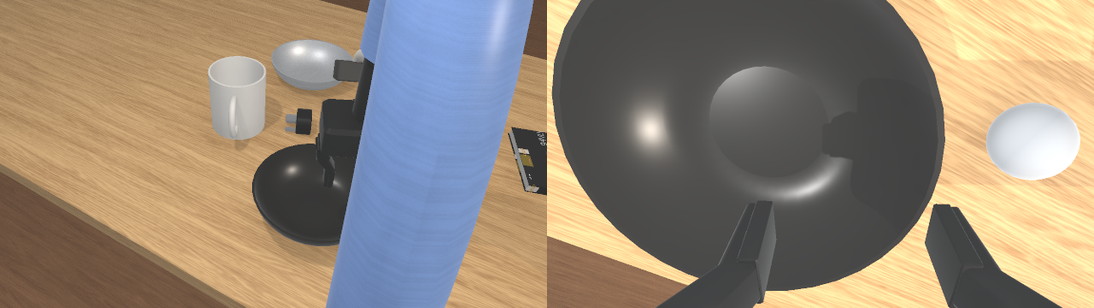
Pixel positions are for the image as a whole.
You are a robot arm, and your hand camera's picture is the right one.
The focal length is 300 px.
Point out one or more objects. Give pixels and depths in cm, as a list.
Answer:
- bowl (751, 127): 17.5 cm
- ball (1032, 141): 14.0 cm

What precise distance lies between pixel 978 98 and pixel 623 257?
273 millimetres

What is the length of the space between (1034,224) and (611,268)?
140.1cm

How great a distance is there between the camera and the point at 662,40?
14.1cm

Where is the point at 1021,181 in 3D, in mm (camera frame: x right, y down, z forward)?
(127, 17, 191)

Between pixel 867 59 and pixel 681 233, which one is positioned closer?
pixel 867 59

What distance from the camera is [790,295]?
0.814 feet

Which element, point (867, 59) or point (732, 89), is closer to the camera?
point (867, 59)

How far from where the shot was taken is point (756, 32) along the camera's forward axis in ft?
0.484

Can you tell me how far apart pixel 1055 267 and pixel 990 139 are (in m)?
0.143

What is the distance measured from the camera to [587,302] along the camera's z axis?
125.6cm

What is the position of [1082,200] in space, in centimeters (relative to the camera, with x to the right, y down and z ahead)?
(17.1, 3.0, 19.6)

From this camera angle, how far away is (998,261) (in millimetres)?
224

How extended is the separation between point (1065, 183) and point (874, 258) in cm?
13.6

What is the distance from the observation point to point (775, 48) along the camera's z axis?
15.3 cm

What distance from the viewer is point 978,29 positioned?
0.151m

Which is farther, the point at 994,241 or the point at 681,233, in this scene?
the point at 994,241

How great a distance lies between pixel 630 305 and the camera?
125.8cm
